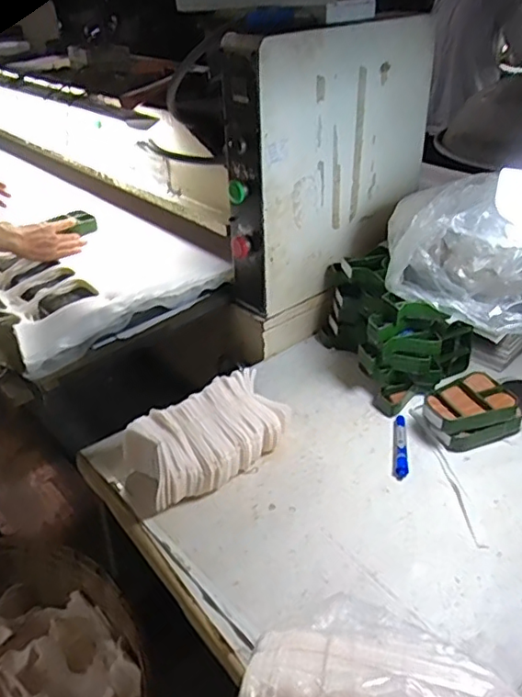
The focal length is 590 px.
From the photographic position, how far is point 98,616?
1.17 m

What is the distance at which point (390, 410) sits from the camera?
3.501 ft

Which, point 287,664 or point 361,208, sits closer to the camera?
point 287,664

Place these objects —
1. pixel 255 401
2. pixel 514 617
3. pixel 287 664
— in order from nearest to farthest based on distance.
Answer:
pixel 287 664 < pixel 514 617 < pixel 255 401

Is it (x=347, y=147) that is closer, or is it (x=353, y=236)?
(x=347, y=147)

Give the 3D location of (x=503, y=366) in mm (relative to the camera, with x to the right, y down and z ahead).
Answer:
(469, 35, 1142)

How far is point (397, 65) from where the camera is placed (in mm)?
1132

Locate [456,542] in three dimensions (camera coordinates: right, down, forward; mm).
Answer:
(274, 272, 831)

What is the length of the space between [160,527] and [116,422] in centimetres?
102.5

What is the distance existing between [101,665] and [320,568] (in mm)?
531

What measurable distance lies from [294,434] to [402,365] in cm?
23.7

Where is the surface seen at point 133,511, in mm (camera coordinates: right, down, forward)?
(-192, 246, 885)

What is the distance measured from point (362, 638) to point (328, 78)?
2.881 ft

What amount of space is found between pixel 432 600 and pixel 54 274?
3.083 ft

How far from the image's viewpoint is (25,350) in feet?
3.29

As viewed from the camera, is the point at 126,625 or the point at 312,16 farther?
the point at 126,625

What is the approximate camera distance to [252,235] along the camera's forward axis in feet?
3.55

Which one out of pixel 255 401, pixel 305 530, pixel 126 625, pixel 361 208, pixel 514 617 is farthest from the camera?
pixel 361 208

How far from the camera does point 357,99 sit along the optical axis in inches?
43.03

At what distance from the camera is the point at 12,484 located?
2.02 meters

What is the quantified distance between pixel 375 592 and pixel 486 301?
513 millimetres

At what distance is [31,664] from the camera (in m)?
1.04

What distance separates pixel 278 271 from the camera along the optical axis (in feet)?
3.66
